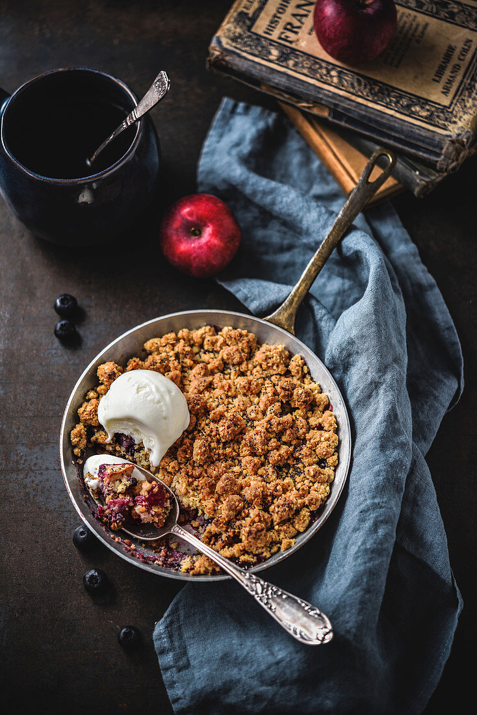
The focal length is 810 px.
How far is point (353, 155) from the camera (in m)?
0.732
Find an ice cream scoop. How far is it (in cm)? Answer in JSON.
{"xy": [145, 411], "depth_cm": 61.7}
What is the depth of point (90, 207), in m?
0.648
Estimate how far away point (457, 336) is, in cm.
71.8
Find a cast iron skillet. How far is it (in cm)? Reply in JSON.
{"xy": [263, 331], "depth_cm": 68.2}
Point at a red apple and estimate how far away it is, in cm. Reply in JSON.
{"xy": [199, 235], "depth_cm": 70.6}
